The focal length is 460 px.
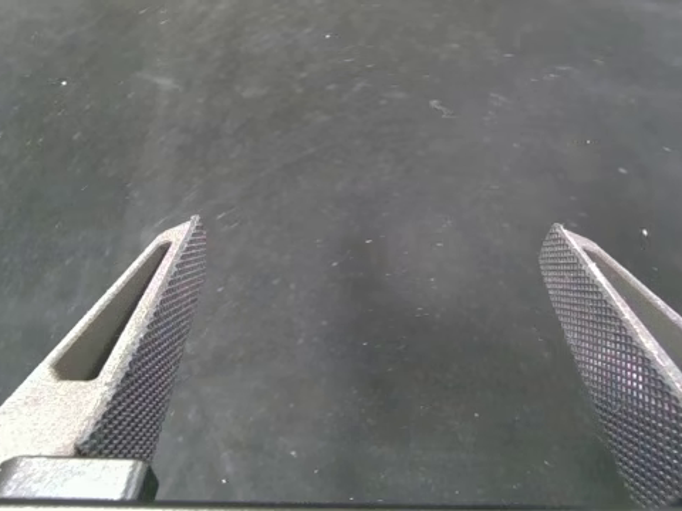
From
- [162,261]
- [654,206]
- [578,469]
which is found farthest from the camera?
[654,206]

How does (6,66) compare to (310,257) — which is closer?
(310,257)

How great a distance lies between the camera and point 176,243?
0.115 metres

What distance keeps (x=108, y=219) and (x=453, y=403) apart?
175 mm

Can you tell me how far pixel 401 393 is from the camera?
187 millimetres

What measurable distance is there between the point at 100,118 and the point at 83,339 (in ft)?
0.613

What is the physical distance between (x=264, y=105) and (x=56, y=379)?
189mm

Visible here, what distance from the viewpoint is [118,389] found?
82 millimetres

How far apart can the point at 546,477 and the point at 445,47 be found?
0.220m

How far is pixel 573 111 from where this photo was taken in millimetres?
243

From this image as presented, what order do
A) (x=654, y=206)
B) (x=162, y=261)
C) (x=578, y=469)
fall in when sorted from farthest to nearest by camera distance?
(x=654, y=206) → (x=578, y=469) → (x=162, y=261)

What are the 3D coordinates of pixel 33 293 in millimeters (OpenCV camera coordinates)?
(-136, 17, 201)

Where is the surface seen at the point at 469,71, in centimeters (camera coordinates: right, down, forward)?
(7.0, -10.0, 25.2)

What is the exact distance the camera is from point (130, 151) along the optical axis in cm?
23.0

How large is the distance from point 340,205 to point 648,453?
159 millimetres

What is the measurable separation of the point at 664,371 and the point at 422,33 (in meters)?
0.233

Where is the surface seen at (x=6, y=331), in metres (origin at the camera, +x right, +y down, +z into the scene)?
(-0.143, 0.033, 0.195)

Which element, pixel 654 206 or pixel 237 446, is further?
pixel 654 206

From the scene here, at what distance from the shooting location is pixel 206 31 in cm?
26.1

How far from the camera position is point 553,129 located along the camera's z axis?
23.8cm

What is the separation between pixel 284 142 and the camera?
0.233 meters

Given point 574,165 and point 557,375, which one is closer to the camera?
point 557,375

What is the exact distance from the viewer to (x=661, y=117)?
0.795 feet
